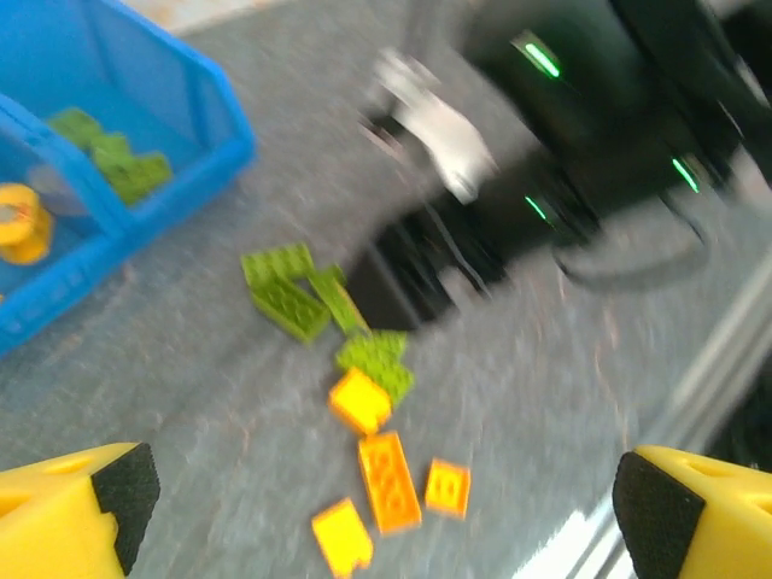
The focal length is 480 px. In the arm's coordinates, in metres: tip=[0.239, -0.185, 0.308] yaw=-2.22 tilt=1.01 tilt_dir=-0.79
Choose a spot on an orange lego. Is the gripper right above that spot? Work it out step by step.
Orange lego: pixel (395, 506)
Spot straight below the gripper: (305, 546)
Offset right in the image ~ 0.063 m
Offset up in the image ~ 0.026 m
Image right, in the arm's axes = (cos(yaw), sin(yaw)) = (cos(-2.22), sin(-2.22)) = (-0.605, -0.797)
Image up, in the arm's axes = (-sin(yaw), cos(yaw)) = (0.797, -0.605)
Move = offset right * image right + offset up * image up = 0.063 * (-0.605, -0.797) + 0.026 * (0.797, -0.605) = (-0.017, -0.066) m
Target = tip + move = (0.239, -0.185) + (-0.017, -0.066) = (0.222, -0.251) m
Length of the move = sqrt((-0.017)**2 + (-0.066)**2) = 0.068 m
Lined up (within 0.02 m)? 0.068 >= 0.02, so no
